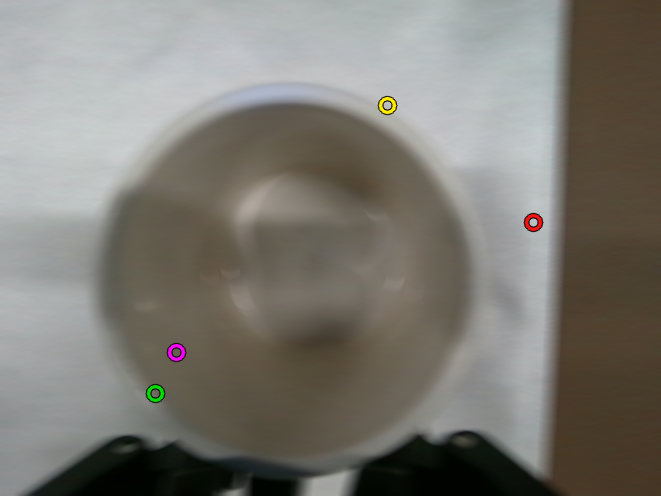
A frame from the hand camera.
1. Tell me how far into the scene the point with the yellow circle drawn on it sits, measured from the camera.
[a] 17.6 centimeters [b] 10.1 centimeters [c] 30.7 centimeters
a
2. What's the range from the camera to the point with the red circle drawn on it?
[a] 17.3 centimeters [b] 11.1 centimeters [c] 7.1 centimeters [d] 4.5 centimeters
a
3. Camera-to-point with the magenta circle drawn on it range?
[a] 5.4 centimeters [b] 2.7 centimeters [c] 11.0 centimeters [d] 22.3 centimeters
c
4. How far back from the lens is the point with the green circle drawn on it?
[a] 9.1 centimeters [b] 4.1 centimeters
a
